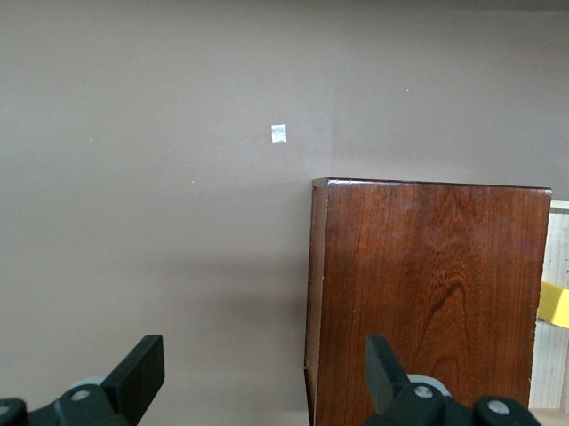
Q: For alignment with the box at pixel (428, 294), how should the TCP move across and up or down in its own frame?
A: Right 17.1 centimeters, down 4.6 centimeters.
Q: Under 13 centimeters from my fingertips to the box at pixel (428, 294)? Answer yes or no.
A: No.
